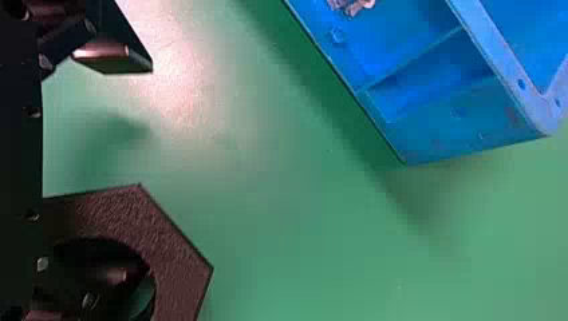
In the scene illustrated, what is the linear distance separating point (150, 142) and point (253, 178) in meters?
0.07

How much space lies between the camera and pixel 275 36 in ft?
0.71

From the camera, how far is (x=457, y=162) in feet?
0.88

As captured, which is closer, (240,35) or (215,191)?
(215,191)

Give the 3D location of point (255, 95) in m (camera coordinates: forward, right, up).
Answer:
(0.199, -0.021, 0.047)

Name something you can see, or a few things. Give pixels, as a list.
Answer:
- black hexagonal nut (180, 266)

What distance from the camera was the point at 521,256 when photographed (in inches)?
10.77

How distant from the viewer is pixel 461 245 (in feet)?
0.81

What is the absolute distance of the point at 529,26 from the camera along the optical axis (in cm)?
28.3

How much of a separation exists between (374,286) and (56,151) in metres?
0.21

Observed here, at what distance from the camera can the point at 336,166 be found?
21.4 cm

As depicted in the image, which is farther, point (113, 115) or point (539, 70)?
point (539, 70)

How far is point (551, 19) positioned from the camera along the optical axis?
0.26 meters

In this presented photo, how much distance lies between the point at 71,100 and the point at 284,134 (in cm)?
12.5

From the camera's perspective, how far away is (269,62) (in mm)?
210

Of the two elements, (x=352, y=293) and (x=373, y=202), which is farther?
(x=373, y=202)

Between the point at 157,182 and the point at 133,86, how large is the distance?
5.9 centimetres

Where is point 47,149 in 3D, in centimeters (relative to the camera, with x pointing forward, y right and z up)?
(14.6, -12.2, 0.7)
